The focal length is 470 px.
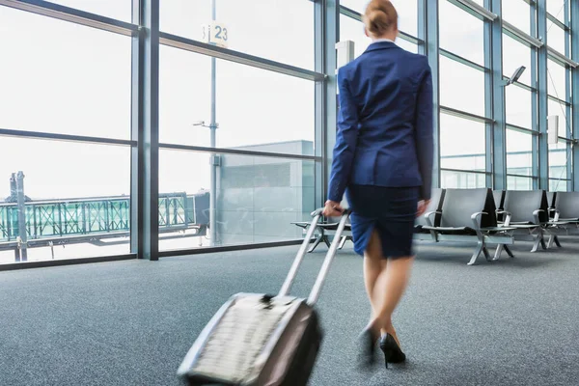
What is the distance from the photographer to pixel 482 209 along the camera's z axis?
5156mm

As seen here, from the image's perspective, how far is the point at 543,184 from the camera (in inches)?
494

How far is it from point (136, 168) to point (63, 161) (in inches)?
30.9

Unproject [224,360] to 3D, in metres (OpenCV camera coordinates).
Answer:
(-0.16, 0.41, 1.14)

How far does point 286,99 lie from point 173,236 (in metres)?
2.88

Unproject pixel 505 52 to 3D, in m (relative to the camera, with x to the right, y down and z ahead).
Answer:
(5.33, -3.47, 11.52)

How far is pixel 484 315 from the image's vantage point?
2688mm

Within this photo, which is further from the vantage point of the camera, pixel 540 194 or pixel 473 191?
pixel 540 194

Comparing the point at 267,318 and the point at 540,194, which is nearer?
the point at 267,318

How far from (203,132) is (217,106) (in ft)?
1.71

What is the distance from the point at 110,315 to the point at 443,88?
28.0 ft

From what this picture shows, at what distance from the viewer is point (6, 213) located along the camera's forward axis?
4.90 m

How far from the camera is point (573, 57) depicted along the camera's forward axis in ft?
46.0

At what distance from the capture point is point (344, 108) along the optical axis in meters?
1.66

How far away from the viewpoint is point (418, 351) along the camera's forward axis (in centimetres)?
203

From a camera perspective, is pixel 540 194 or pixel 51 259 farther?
pixel 540 194

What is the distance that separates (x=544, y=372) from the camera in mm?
1769

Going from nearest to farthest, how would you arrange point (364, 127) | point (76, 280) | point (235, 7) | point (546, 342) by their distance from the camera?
point (364, 127), point (546, 342), point (76, 280), point (235, 7)

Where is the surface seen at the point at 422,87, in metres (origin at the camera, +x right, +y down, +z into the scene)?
(0.45, -0.36, 1.59)

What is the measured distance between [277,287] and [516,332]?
1749 mm

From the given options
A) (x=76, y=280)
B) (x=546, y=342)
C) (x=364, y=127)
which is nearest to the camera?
(x=364, y=127)

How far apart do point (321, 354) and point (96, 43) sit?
4817 millimetres

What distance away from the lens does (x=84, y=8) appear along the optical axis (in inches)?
205
